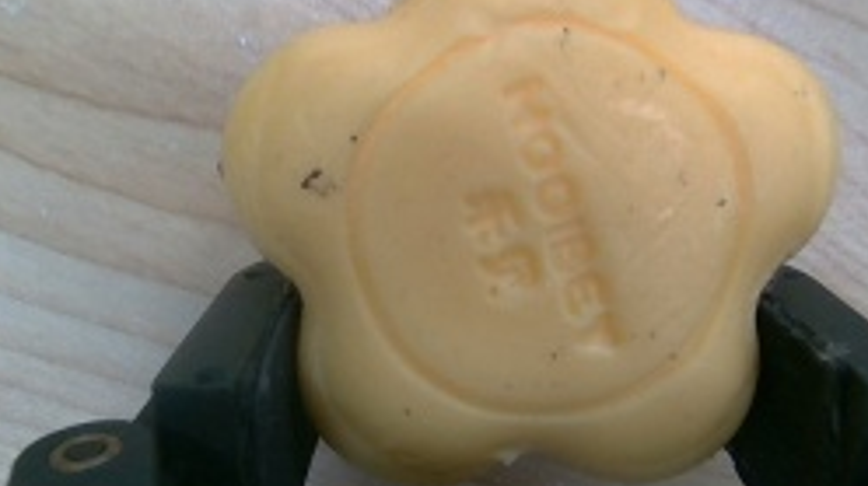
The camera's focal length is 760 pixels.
<question>What's the yellow flower-shaped soap bar's width in centimeters?</question>
<answer>approx. 5.5cm</answer>
<question>What's the depth of the yellow flower-shaped soap bar in this frame in centimeters?</question>
<answer>approx. 6.5cm</answer>
